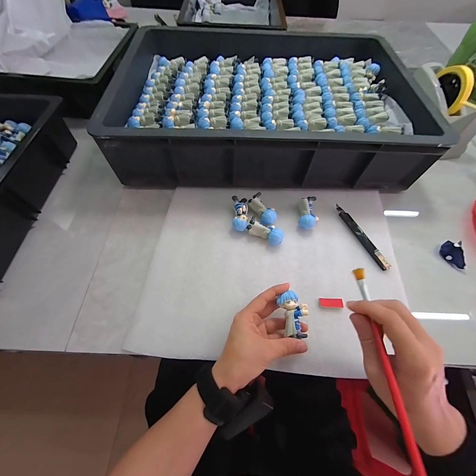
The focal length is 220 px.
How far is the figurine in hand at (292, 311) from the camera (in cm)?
28.4
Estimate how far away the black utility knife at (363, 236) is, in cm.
38.6
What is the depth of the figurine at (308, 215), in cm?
39.7
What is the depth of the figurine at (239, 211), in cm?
38.7
